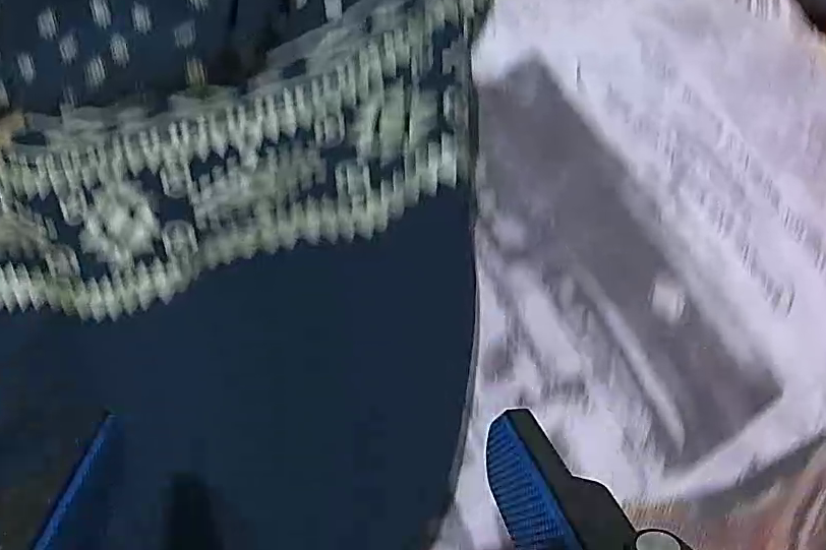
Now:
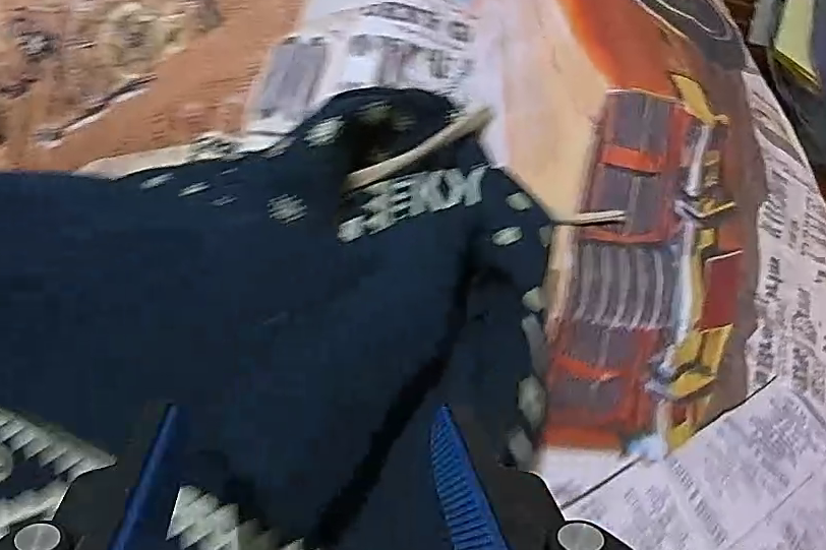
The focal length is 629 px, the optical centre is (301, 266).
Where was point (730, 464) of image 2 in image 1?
out of view
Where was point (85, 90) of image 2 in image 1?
out of view
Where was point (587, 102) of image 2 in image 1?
out of view
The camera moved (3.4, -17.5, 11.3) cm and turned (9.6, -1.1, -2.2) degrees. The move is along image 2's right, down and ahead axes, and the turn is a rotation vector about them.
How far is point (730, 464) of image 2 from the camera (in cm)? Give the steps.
Same point in image 1: out of view, so can't triangulate
Estimated depth ≈ 18.3 cm
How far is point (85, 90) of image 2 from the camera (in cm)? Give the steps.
Same point in image 1: out of view, so can't triangulate
Estimated depth ≈ 44.9 cm
